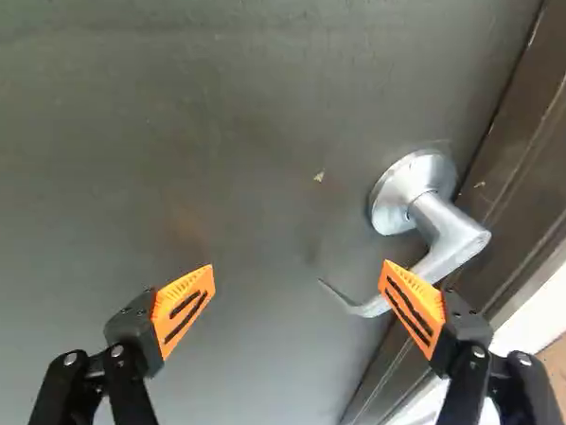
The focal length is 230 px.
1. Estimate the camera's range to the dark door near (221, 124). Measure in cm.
It's roughly 13.3 cm from the lens.
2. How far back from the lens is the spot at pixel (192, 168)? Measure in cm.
Roughly 14.3 cm.
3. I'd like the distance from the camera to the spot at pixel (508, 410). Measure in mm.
85 mm or so.
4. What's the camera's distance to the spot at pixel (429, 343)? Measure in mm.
That's 115 mm.
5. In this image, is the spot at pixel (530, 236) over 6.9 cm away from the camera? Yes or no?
yes
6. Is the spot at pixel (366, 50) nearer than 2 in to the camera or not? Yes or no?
no
